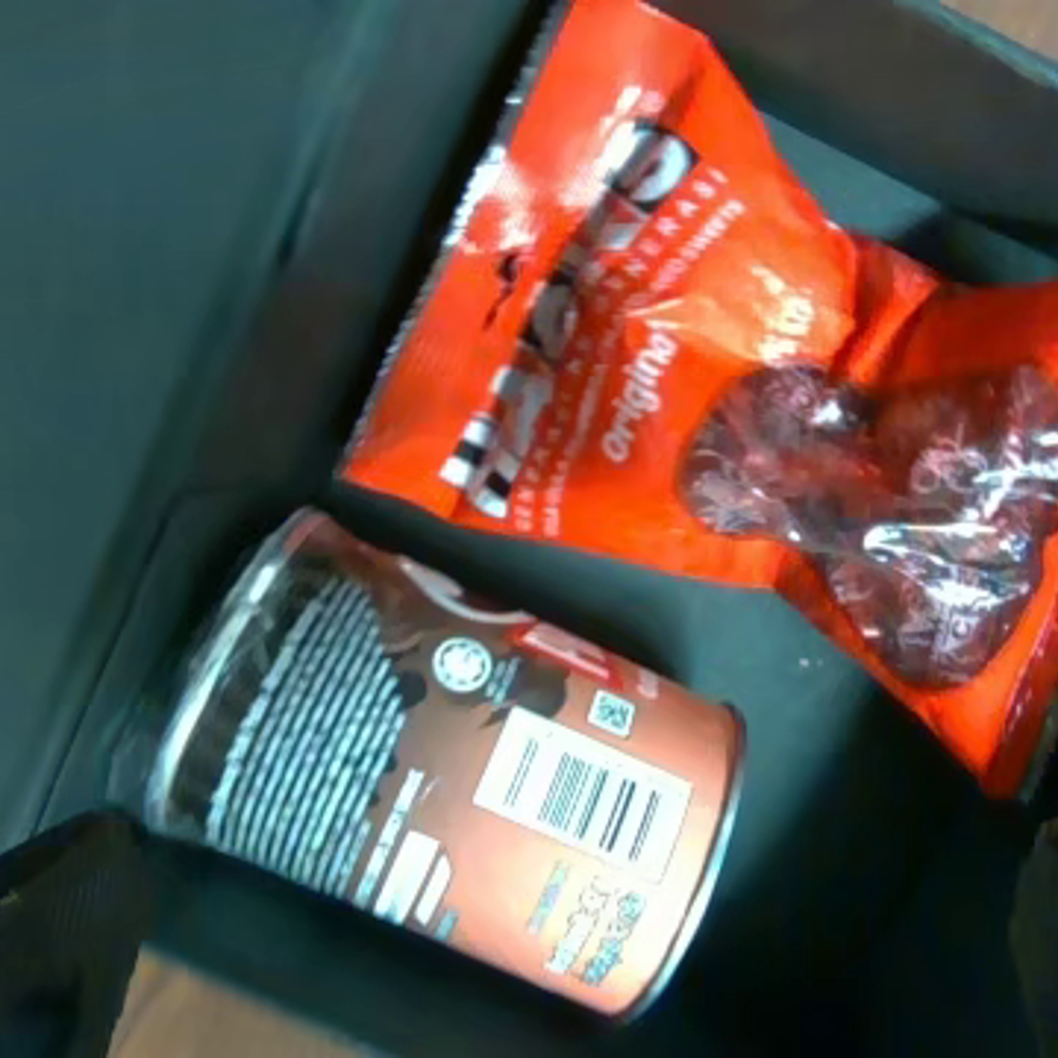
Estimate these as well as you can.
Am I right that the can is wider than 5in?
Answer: no
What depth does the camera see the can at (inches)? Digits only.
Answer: 6.7
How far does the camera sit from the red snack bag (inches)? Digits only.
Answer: 7.4
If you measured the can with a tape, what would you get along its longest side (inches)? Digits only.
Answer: 4.0
